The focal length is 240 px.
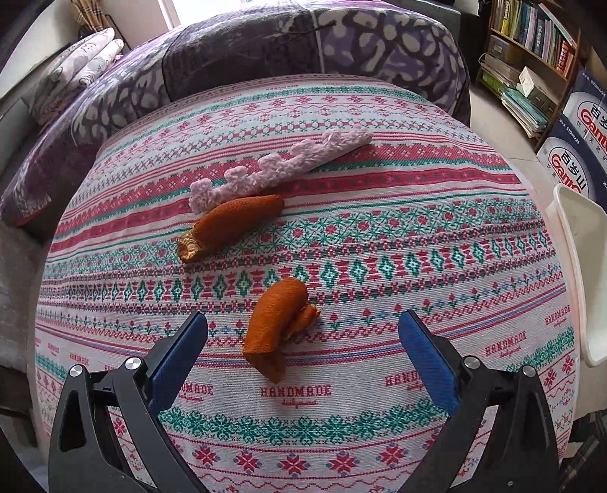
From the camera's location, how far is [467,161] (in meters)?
0.167

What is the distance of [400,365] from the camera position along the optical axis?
0.113 m

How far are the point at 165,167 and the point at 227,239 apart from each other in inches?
4.71

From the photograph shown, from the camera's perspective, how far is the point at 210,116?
0.749 feet

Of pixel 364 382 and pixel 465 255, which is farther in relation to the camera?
pixel 465 255

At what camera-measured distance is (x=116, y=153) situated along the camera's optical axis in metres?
0.244

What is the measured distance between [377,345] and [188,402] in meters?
0.123

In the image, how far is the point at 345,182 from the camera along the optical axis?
0.169 metres

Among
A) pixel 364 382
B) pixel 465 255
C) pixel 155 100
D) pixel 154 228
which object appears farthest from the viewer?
pixel 155 100

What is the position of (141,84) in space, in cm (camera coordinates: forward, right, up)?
(26.9, -28.8, 28.9)

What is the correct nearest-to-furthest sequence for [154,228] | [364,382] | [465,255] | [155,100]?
1. [364,382]
2. [465,255]
3. [154,228]
4. [155,100]

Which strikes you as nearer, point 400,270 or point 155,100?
point 400,270

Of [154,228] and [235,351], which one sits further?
[154,228]

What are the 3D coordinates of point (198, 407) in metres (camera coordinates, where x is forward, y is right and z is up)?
(0.111, -0.066, -0.100)

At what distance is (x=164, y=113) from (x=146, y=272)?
264 millimetres

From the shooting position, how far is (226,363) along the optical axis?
12.4 cm

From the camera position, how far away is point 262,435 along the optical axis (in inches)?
4.01

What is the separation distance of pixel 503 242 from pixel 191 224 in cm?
24.2

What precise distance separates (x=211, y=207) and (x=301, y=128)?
0.348 ft

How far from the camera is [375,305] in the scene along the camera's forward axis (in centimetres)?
13.0

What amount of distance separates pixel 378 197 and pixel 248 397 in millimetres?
157

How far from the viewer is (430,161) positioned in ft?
0.553

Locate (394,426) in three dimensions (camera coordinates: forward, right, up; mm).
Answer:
(97, 51, -101)
